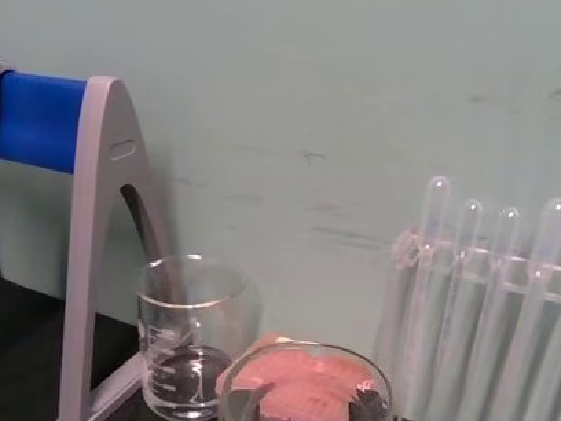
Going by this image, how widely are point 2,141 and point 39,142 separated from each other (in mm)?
39

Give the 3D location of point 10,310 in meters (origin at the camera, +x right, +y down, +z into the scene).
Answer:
(-0.302, 0.112, 0.597)

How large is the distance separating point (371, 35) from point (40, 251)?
44.8 centimetres

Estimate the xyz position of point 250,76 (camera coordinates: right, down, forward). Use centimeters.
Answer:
(-2.3, -10.6, 43.6)

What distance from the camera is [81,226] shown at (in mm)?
395

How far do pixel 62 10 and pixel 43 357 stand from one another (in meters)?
0.328

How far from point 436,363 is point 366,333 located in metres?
0.062

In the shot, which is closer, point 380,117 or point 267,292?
point 380,117

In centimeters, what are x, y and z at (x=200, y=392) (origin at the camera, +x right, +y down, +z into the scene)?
(-6.6, 15.0, 43.7)

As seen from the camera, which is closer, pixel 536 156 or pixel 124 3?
pixel 536 156

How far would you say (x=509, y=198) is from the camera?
14.74 inches

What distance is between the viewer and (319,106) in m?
0.418

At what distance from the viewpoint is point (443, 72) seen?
37.1 centimetres

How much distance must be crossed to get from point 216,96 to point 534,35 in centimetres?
24.0

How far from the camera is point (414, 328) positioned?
43.2 centimetres

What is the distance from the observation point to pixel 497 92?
1.181 ft

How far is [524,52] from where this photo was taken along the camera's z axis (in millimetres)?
346

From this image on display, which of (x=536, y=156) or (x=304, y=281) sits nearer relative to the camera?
(x=536, y=156)

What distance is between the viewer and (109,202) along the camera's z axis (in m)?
0.405

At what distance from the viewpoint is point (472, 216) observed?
386 mm

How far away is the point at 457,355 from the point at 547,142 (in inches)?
7.02
